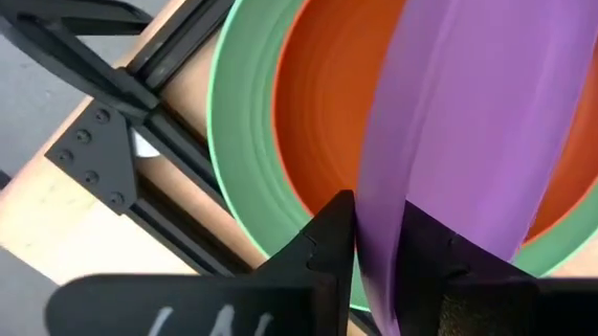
* **offset from gripper axis to the red-orange plate seen at column 314, row 95:** 2.5 cm left and 1.6 cm up.
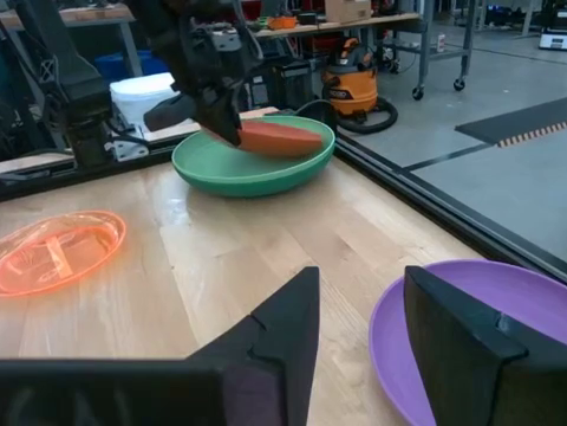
* **offset from gripper axis to the purple plate seen at column 546, row 310:** 18.0 cm right and 13.5 cm down.
